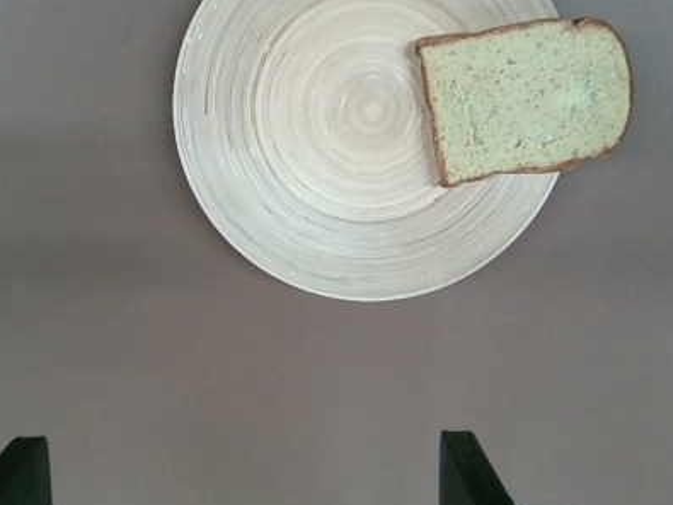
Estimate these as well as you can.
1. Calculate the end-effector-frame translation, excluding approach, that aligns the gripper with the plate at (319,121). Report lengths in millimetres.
Pointing the fingers straight at the plate calls for a shift of 33 millimetres right and 89 millimetres up.
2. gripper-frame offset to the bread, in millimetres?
To touch the bread, the robot must shift its gripper 183 millimetres right, 106 millimetres up and 327 millimetres forward.
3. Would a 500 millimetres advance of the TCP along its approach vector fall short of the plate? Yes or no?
No.
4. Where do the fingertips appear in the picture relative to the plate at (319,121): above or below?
The fingertips appear below the plate at (319,121) in the picture.
